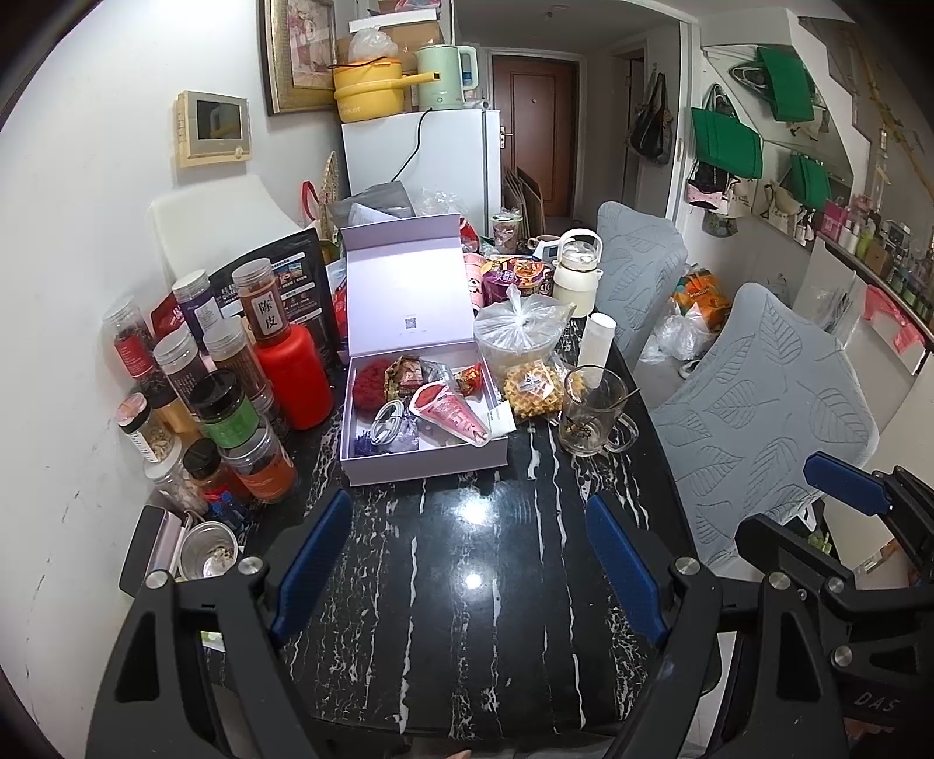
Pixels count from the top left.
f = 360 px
(1) If the image were rotated 180 degrees in its own plane, which side of the pink cone-shaped packet at <442, 407> would the red bottle at <293, 367> be on, left or right?
A. left
B. right
Solution: B.
(2) If the photo were rotated 180 degrees, would the red bottle at <293, 367> be to the right or left of the white kettle?
A. right
B. left
Solution: A.
